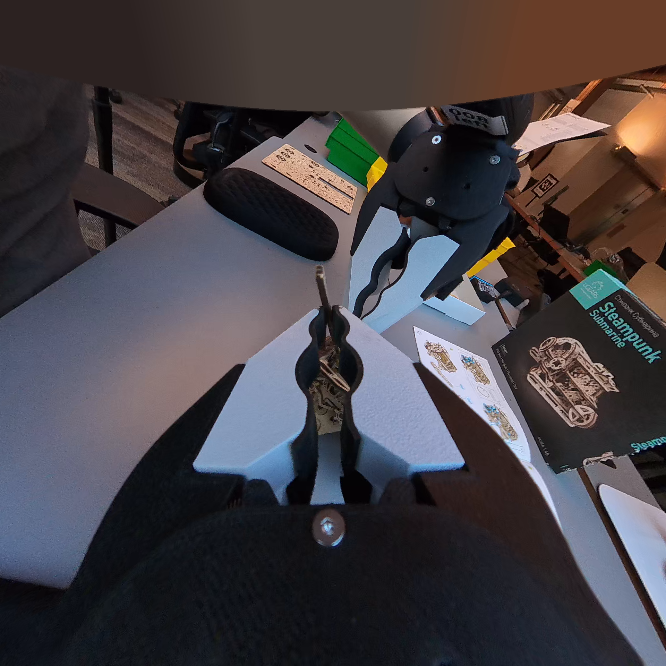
Which object, the model at pixel (326, 389) or the black kit box at pixel (591, 371), has more distance to the camera? Answer: black kit box
The laser-cut parts sheet at pixel (310, 176): less than 100cm from camera? Reply YES or NO. Answer: YES
The white tray at pixel (458, 306) further away than the spot at pixel (544, 275)? Reply YES or NO. Answer: NO
I'd like the distance from the camera to the spot at pixel (296, 239). Report lengths in centimeters. Digits only. Answer: 35.7
Please estimate how far the model at pixel (326, 389) lies from the black kit box at pixel (591, 371). Report lengths in centimeters. Digits only. Answer: 33.5
Give me the depth of the spot at pixel (80, 423). Report lengths in centimeters. Digits only. Answer: 15.8
What's the spatial distance between the laser-cut parts sheet at pixel (310, 176) and the white tray at pixel (458, 306)? Report lengths in centimeters. Digits only. Answer: 37.8
